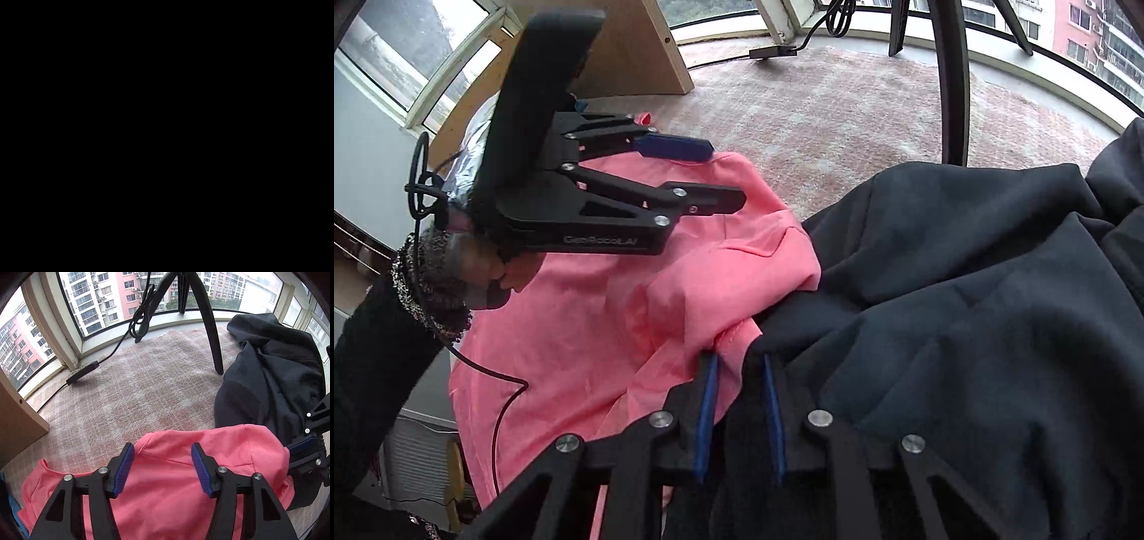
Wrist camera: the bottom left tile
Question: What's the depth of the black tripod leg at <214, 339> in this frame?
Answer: 14.5 cm

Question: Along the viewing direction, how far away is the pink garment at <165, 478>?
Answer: 11.6 cm

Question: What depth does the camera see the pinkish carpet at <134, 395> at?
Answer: 17.1 cm

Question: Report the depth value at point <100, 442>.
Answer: 14.4 cm

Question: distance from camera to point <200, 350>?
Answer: 20.7 cm

